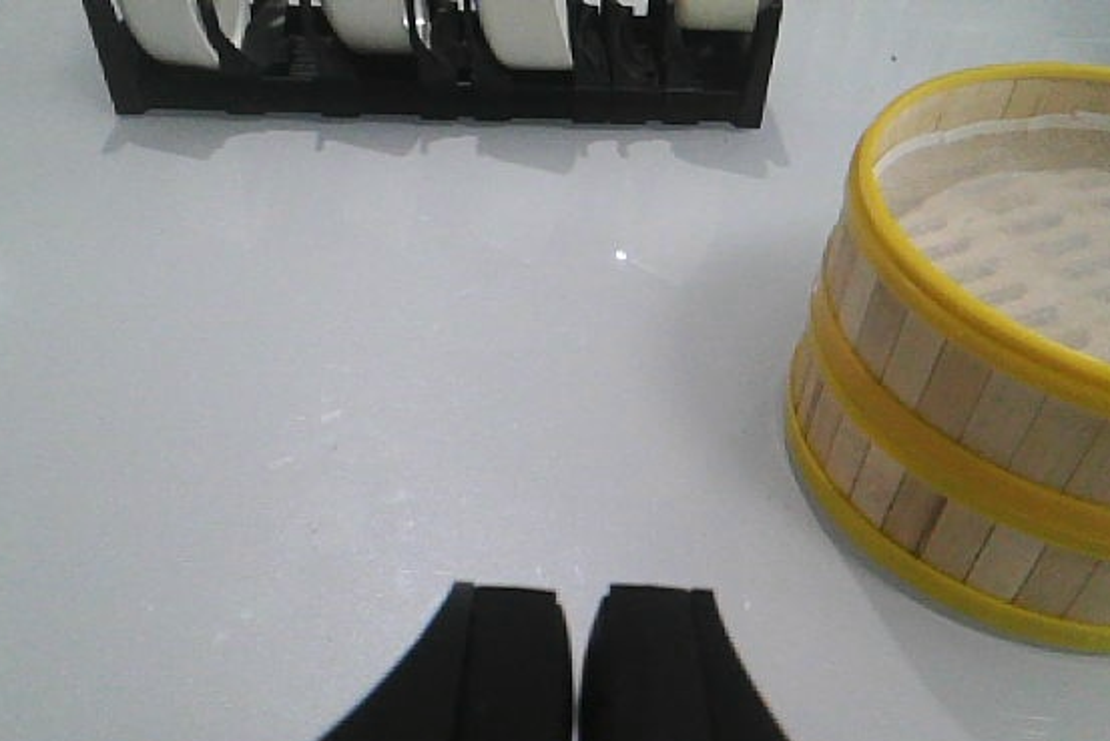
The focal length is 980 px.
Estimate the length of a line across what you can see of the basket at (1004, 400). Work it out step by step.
Actual size ≈ 24.1 cm
Opposite edges: (1004, 67), (1004, 629)
Apparent size = 629 - 67 = 562 px
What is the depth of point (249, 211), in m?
0.542
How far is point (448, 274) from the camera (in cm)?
51.5
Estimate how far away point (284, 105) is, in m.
0.608
